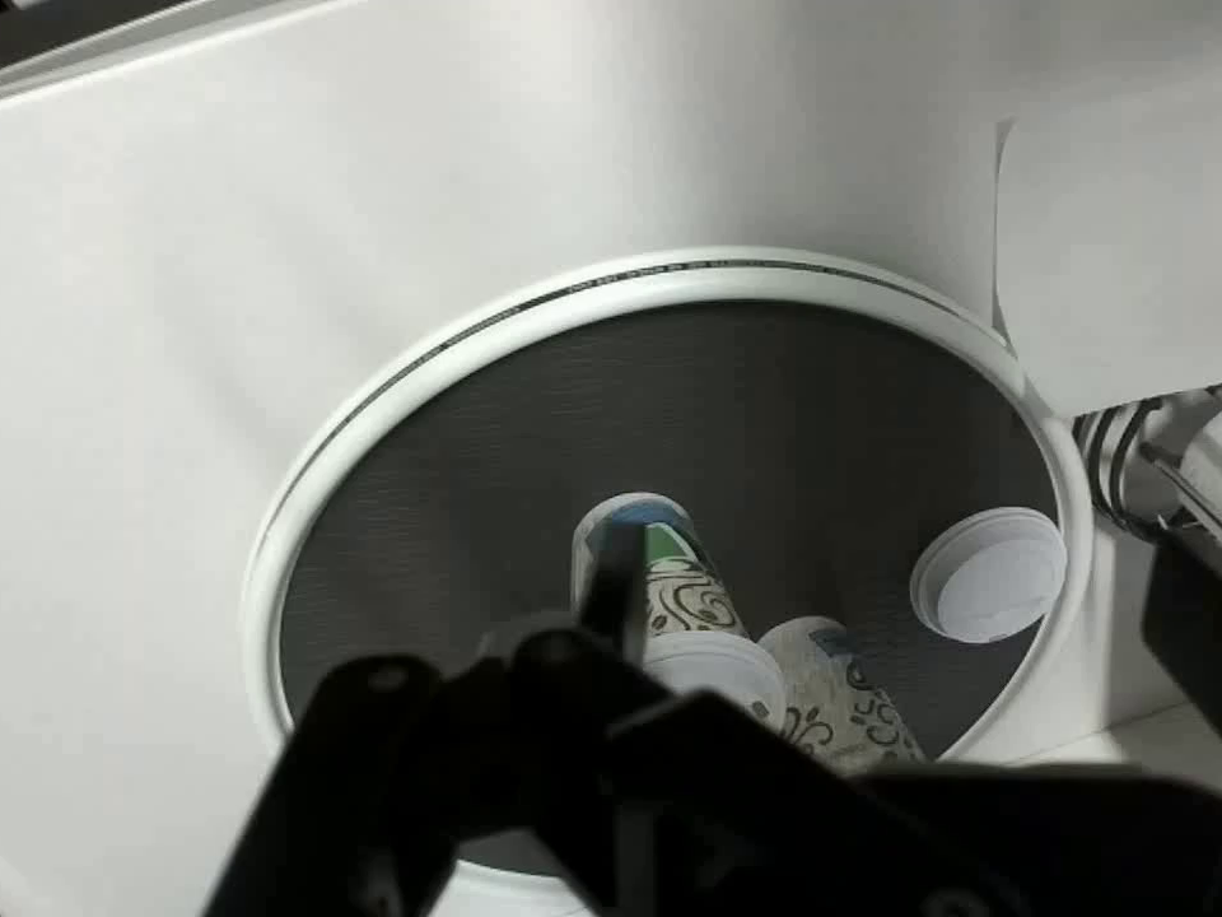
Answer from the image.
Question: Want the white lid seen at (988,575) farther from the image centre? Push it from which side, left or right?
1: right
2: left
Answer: 2: left

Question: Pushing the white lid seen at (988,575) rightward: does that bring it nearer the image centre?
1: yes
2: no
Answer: 2: no

